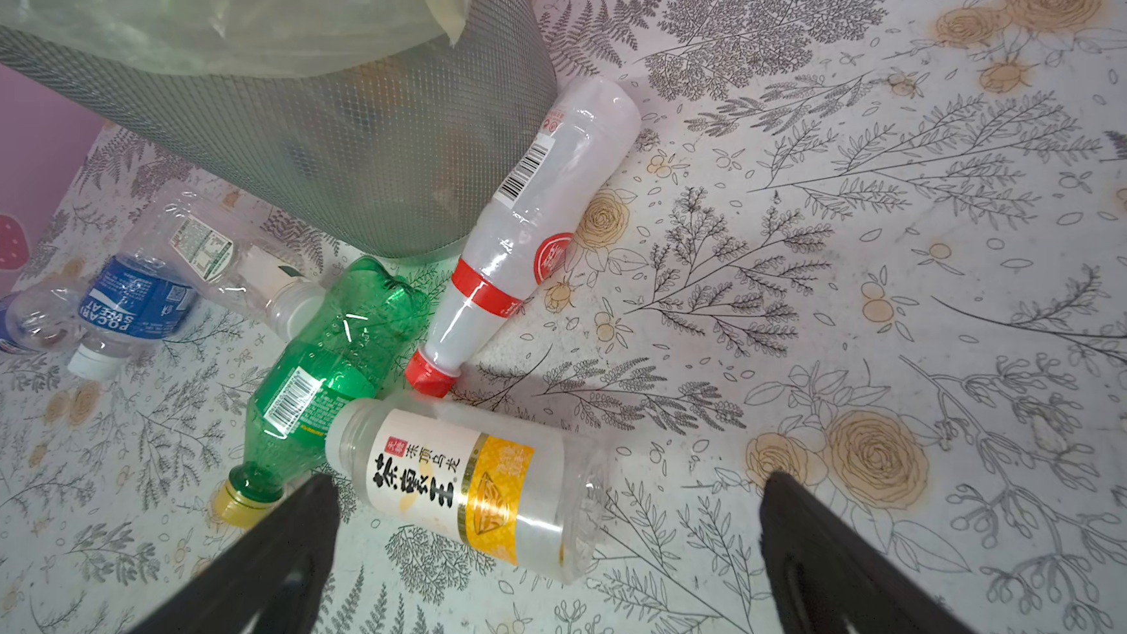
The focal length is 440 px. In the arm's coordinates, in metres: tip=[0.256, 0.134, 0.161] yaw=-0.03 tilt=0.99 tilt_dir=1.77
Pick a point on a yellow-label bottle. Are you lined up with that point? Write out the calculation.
Yellow-label bottle: pixel (467, 480)
Where the gripper would land if lowered vertically: (643, 498)
Error right in the picture ≈ -0.070 m
Error up in the picture ≈ 0.008 m
Picture right, in the arm's axes = (cos(yaw), sin(yaw)) = (cos(-0.03), sin(-0.03)) = (1.000, -0.030)
Picture up, in the arm's axes = (-sin(yaw), cos(yaw)) = (0.030, 1.000)
Move = error right · picture right + error up · picture up = -0.070 · (1.000, -0.030) + 0.008 · (0.030, 1.000) = (-0.070, 0.010) m
Goal = tip + move = (0.256, 0.134) + (-0.070, 0.010) = (0.186, 0.144) m
Length of the move = √((-0.070)² + 0.010²) = 0.071 m
Lined up (within 0.02 m)? 0.071 ≥ 0.02, so no
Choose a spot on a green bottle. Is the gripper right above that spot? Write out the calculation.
Green bottle: pixel (319, 371)
Where the gripper would land if lowered vertically: (643, 498)
Error right in the picture ≈ -0.171 m
Error up in the picture ≈ 0.063 m
Picture right, in the arm's axes = (cos(yaw), sin(yaw)) = (cos(-0.03), sin(-0.03)) = (1.000, -0.030)
Picture up, in the arm's axes = (-sin(yaw), cos(yaw)) = (0.030, 1.000)
Move = error right · picture right + error up · picture up = -0.171 · (1.000, -0.030) + 0.063 · (0.030, 1.000) = (-0.169, 0.068) m
Goal = tip + move = (0.256, 0.134) + (-0.169, 0.068) = (0.087, 0.202) m
Length of the move = √((-0.169)² + 0.068²) = 0.182 m
Lined up (within 0.02 m)? 0.182 ≥ 0.02, so no
